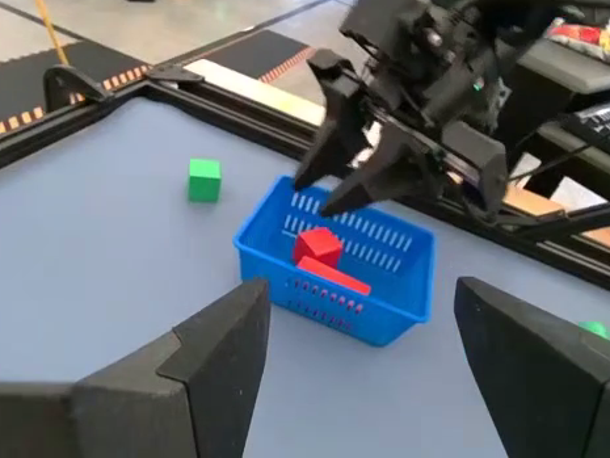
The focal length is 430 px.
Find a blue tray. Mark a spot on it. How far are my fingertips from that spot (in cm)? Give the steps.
Where the fingertips would meet: pixel (359, 300), depth ≈ 11.0 cm
Blue tray: pixel (329, 301), depth ≈ 32.3 cm
Forward = object depth - fingertip depth = 32.3 - 11.0 = 21.3 cm
Right of the fingertips ≈ -0.2 cm
Down from the fingertips ≈ 3.8 cm
Distance = √(forward² + right² + down²) = √(21.3² + (-0.2)² + 3.8²) = 21.6 cm
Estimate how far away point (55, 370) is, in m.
0.265
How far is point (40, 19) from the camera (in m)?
2.659
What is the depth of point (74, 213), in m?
0.367
